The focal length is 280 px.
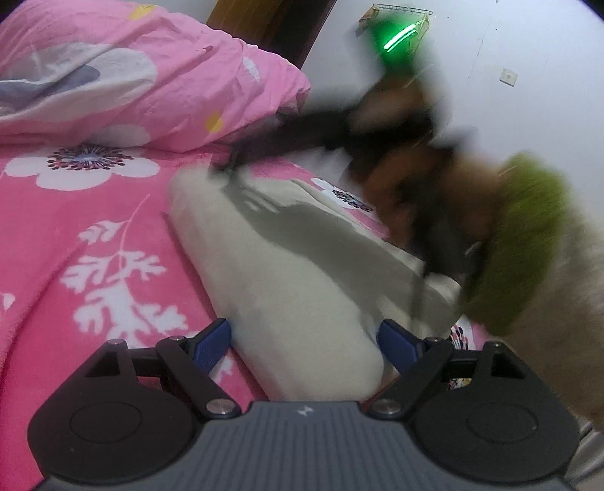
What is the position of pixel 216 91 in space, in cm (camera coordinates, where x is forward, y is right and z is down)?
(45.9, -16.9, -32.7)

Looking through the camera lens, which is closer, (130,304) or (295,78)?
(130,304)

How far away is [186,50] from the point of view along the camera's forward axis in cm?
38.1

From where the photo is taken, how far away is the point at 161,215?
0.250 m

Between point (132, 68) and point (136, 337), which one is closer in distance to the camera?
point (136, 337)

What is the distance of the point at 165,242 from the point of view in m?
0.213

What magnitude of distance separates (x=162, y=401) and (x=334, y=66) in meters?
2.018

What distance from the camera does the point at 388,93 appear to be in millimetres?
134

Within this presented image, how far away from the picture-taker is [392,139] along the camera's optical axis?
15.2cm

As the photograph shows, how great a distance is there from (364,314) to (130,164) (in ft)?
1.247

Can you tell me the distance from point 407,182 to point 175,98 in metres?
0.409

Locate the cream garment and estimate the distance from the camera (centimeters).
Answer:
(287,287), 15.2 centimeters

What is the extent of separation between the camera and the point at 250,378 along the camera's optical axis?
0.139 m

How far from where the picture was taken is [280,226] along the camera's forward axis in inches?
7.68

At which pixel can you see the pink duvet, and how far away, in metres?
(143, 79), 0.305 metres

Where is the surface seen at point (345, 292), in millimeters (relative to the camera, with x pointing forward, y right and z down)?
(161, 24, 19)

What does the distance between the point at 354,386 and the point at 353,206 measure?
0.583 metres

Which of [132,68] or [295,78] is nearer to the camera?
[132,68]

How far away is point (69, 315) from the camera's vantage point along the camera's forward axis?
113 millimetres
